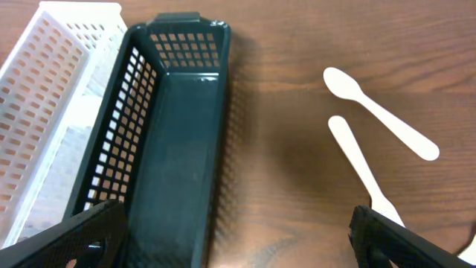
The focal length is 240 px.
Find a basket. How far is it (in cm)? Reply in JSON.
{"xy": [149, 164], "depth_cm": 31.1}
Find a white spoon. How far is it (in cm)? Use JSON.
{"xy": [343, 85], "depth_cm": 31.4}
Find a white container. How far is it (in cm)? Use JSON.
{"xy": [60, 60], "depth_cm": 35.0}
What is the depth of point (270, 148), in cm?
30.1
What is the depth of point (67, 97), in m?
0.369
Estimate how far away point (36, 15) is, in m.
0.315
